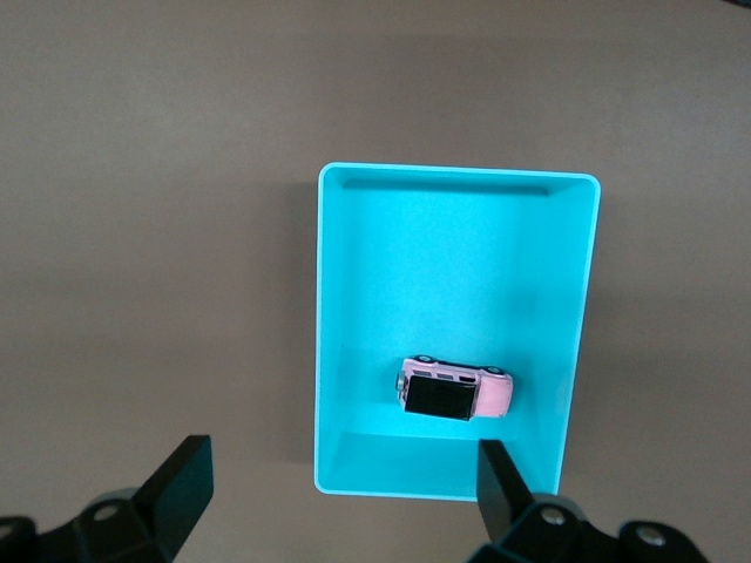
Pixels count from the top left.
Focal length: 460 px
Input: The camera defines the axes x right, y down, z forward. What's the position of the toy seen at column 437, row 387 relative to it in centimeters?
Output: (6.1, 10.9, 47.4)
